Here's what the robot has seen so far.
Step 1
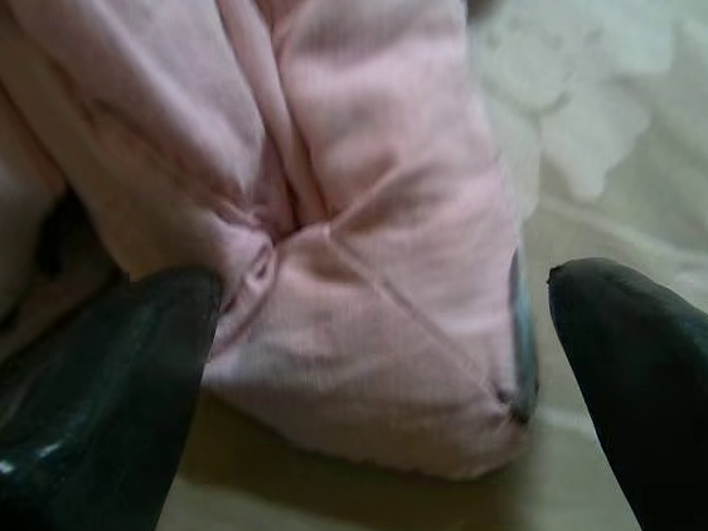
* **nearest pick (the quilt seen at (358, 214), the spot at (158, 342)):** the spot at (158, 342)
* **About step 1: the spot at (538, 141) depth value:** 145 mm
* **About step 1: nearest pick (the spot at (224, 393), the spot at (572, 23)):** the spot at (224, 393)
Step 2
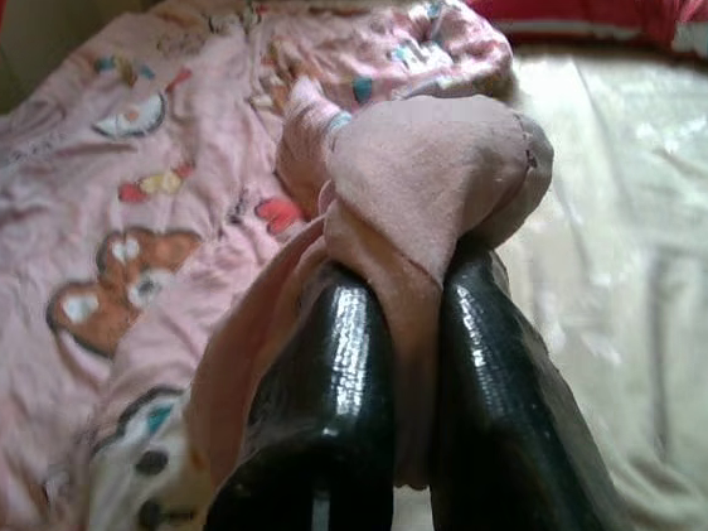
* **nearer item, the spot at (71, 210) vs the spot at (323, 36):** the spot at (71, 210)
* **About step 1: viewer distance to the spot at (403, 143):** 97 mm
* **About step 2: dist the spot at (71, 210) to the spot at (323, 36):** 730 mm
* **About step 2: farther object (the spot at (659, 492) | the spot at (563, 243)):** the spot at (563, 243)
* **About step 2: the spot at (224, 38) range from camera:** 1122 mm
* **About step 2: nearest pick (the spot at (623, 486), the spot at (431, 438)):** the spot at (431, 438)
